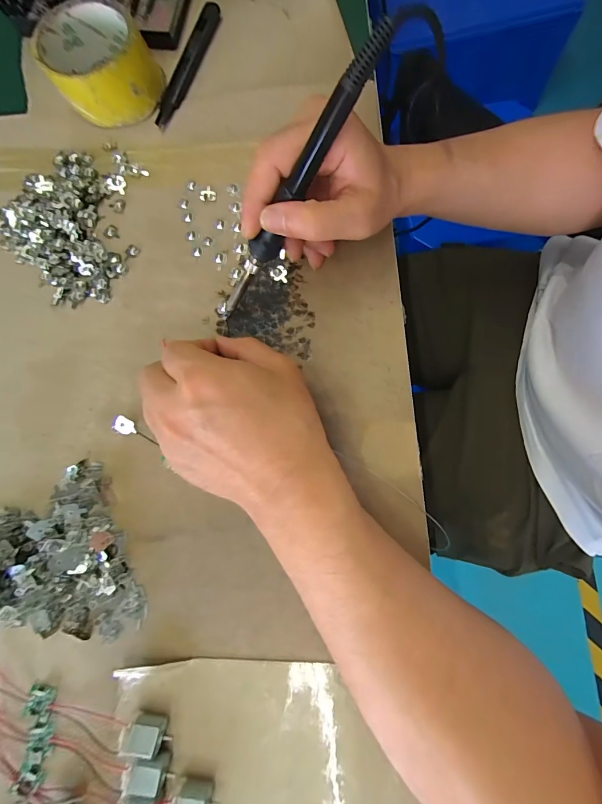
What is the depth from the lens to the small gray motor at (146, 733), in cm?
22.7
